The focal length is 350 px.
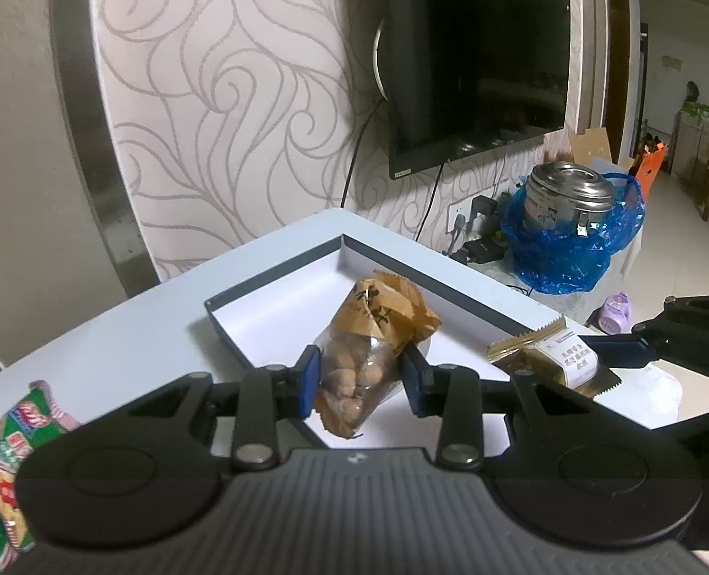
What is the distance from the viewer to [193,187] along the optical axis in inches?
19.25

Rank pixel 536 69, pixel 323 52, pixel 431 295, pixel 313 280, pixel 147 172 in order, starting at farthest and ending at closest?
1. pixel 536 69
2. pixel 323 52
3. pixel 147 172
4. pixel 313 280
5. pixel 431 295

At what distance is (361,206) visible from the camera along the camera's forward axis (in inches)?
28.41

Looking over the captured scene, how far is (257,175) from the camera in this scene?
54.8 centimetres

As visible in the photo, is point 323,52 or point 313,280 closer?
point 313,280

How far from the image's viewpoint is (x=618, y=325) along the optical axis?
1234 millimetres

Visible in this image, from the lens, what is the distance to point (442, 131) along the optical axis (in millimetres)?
658

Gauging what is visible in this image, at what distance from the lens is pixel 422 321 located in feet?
0.435

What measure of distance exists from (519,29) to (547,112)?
0.340 metres

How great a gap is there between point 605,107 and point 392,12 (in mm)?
1584

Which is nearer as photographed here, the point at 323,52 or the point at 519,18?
the point at 323,52

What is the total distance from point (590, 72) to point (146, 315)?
1836 mm

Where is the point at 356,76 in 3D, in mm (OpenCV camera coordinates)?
(2, -385, 564)

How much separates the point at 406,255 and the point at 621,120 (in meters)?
2.605

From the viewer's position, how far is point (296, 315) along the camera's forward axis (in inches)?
13.30

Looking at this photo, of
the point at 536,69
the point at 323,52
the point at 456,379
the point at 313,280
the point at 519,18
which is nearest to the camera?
the point at 456,379

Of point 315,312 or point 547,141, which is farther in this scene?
point 547,141

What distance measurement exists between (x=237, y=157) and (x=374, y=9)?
383mm

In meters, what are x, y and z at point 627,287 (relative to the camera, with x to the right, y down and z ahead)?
(1.440, 0.023, 1.460)

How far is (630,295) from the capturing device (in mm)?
1414

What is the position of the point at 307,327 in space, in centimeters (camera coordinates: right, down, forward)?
(-4.4, 3.7, 32.4)

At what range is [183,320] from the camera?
0.344 m

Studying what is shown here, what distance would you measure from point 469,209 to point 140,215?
852 mm
